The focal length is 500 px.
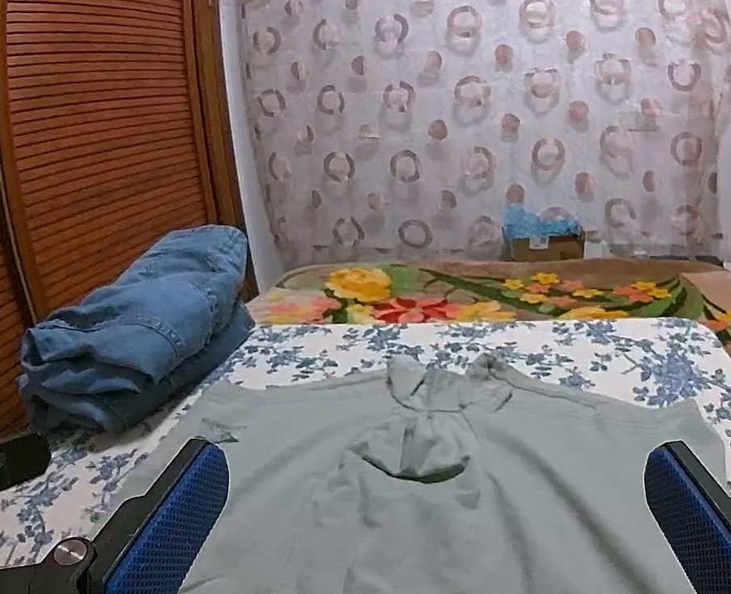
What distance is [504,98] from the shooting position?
1.892 metres

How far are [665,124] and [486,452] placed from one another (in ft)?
6.428

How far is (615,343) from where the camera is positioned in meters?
0.389

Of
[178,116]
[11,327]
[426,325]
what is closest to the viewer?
[426,325]

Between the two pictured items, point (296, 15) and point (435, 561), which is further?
point (296, 15)

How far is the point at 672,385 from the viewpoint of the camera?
0.314m

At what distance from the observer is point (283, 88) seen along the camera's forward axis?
2.176 meters

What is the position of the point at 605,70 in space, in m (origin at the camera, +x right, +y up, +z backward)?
(0.927, 0.918, -1.711)

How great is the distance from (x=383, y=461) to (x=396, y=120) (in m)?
1.967

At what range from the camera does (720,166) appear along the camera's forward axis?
165.5 centimetres

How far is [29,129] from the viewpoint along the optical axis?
83.1 cm

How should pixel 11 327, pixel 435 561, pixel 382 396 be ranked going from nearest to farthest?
pixel 435 561 → pixel 382 396 → pixel 11 327

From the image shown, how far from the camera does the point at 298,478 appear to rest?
29.6 centimetres

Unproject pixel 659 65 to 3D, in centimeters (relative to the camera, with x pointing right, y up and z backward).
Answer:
(113.7, 94.4, -162.2)

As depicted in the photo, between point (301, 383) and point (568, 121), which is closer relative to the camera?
point (301, 383)

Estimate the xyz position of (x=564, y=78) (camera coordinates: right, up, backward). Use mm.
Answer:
(773, 886, -1783)

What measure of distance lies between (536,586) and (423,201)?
2.039m

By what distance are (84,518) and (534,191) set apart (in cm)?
199.8

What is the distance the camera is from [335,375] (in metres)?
0.420

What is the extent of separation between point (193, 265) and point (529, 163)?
5.774ft

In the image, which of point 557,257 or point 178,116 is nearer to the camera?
point 178,116

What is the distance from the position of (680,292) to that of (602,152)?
36.02 inches

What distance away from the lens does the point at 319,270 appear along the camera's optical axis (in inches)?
60.35
